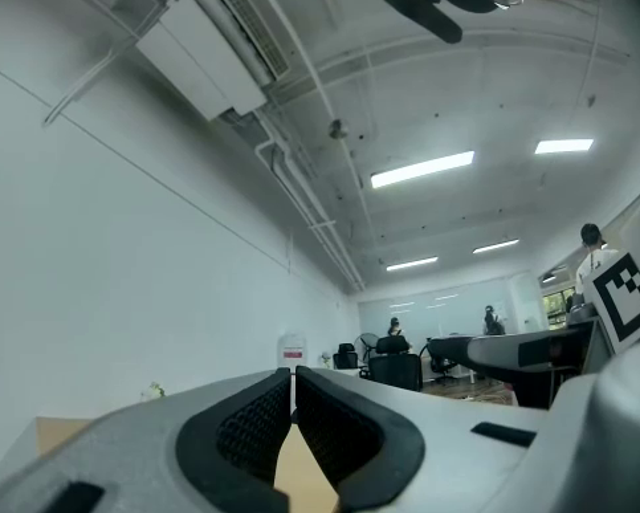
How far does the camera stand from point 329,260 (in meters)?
4.51

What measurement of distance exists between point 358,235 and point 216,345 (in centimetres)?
430.5

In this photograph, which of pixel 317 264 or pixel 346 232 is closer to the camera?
pixel 317 264

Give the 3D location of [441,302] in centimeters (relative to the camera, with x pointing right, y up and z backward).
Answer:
(321.0, -115.8, -490.1)

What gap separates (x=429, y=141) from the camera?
2.66 m

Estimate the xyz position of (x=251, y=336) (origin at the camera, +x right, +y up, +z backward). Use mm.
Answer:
(-583, -692, -1578)

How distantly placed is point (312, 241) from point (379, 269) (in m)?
2.81

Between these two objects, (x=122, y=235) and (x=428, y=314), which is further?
(x=428, y=314)

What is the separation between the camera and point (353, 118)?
2325mm

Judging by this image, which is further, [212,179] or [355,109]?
[355,109]

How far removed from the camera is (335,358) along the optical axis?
363.7cm

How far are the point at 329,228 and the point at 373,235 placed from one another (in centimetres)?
111.0

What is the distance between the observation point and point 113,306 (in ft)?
2.08

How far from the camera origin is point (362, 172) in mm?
3195

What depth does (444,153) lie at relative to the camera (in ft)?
9.35

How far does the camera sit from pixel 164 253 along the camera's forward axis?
0.99 m

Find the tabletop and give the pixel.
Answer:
(300, 488)

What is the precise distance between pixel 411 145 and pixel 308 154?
160.9 cm
